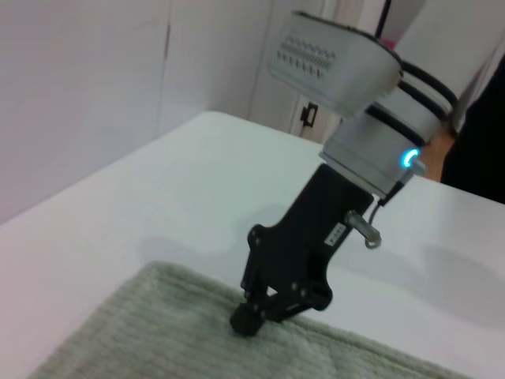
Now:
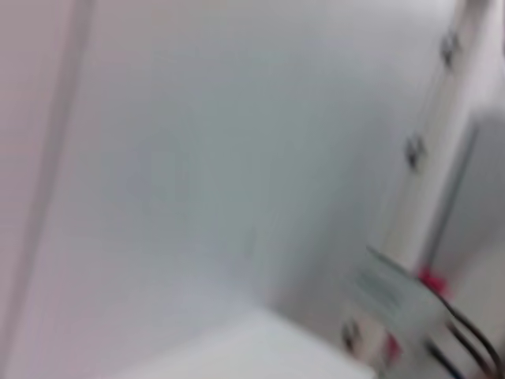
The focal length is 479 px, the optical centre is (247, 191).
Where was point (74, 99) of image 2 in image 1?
out of view
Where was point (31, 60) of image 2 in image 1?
out of view
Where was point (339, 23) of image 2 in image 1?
out of view
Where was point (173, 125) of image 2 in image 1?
out of view
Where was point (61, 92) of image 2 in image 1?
out of view
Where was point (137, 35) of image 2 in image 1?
out of view
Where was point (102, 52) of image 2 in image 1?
out of view
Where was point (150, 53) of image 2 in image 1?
out of view
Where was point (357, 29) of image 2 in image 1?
out of view
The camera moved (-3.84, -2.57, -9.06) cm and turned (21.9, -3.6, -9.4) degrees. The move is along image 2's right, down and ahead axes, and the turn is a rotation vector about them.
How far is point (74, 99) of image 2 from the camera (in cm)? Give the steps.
Same point in image 1: out of view, so can't triangulate
Depth ~ 35.9 cm
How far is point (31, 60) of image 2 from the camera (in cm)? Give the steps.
Same point in image 1: out of view, so can't triangulate
Depth ~ 32.4 cm
